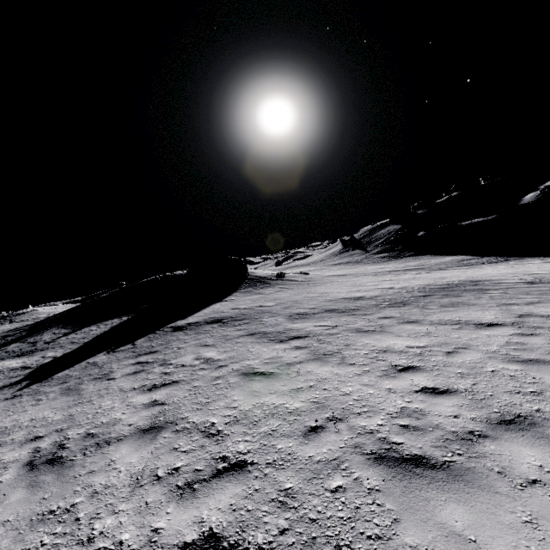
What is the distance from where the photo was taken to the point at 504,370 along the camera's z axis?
5.26 meters

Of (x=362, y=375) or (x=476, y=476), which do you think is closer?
(x=476, y=476)

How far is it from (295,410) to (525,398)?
12.0 feet

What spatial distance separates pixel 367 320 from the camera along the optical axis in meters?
10.5

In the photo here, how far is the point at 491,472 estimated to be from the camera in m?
3.09

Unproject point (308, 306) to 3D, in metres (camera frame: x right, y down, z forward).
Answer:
(1.83, 1.69, 14.84)

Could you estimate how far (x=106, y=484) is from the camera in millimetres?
3957

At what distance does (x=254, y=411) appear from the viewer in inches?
203

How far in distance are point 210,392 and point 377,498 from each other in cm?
424

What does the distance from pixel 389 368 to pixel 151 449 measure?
490cm

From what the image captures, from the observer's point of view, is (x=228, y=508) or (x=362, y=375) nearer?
(x=228, y=508)

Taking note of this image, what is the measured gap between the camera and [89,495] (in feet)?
12.5

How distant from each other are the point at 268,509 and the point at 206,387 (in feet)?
12.7

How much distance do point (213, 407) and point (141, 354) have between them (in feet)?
21.9

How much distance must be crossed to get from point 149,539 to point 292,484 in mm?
1653

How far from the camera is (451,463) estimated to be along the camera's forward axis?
3.28m

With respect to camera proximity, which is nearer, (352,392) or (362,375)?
(352,392)

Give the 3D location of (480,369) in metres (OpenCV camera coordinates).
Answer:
(4.05, 1.87, 5.41)

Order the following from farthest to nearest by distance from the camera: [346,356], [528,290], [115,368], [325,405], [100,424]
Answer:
[528,290], [115,368], [346,356], [100,424], [325,405]

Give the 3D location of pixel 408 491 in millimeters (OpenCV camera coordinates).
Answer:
(1456, 2355, 2996)

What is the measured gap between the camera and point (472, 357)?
605 centimetres

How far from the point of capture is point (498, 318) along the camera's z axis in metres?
8.64

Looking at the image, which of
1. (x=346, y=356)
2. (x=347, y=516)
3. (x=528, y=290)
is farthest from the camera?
(x=528, y=290)
